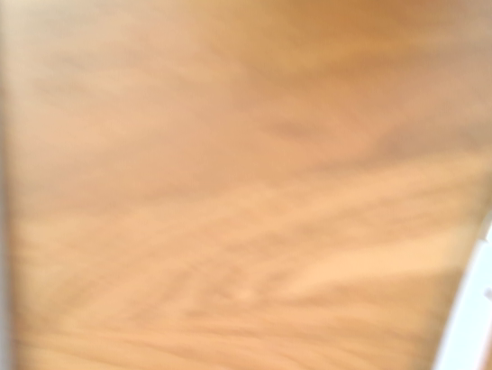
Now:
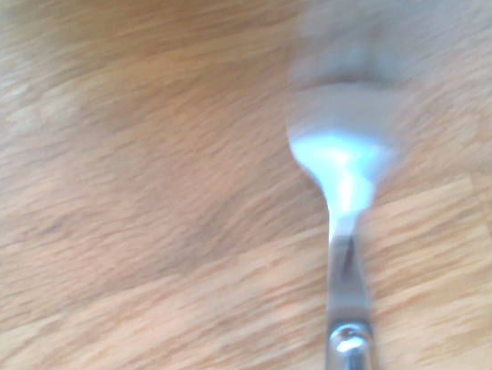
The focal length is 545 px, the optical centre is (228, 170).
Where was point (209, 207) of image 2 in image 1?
[410, 133]
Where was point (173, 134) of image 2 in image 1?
[396, 86]
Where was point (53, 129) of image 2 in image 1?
[325, 71]
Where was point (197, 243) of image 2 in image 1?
[400, 153]
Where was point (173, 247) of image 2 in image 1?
[385, 154]
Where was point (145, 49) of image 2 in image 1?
[387, 32]
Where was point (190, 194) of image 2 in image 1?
[400, 123]
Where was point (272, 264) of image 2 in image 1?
[443, 174]
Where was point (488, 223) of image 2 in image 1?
out of view
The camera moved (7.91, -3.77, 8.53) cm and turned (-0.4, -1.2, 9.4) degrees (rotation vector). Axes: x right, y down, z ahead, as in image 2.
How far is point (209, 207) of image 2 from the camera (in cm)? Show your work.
In image 1: (410, 133)
Lens distortion: small
Corrected for the turn = (410, 133) rotated by (0.4, 1.2, -9.4) degrees = (414, 99)
Disparity in x = 414 − 209 = 205 px
Pixels from centre = 414 − 228 = 186 px
Depth = (focal length × move right − pixels from centre × move ahead) / disparity = (545 × 7.91 − 186 × 8.53) / 205 = (4310.95 − 1586.58) / 205 = 2724.37 / 205 = 13.3 cm
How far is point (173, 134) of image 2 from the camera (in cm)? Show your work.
In image 1: (396, 86)
Lens distortion: small
Corrected for the turn = (396, 86) rotated by (0.4, 1.2, -9.4) degrees = (392, 54)
Disparity in x = 392 − 173 = 219 px
Pixels from centre = 392 − 228 = 164 px
Depth = (focal length × move right − pixels from centre × move ahead) / disparity = (545 × 7.91 − 164 × 8.53) / 219 = (4310.95 − 1398.92) / 219 = 2912.03 / 219 = 13.3 cm
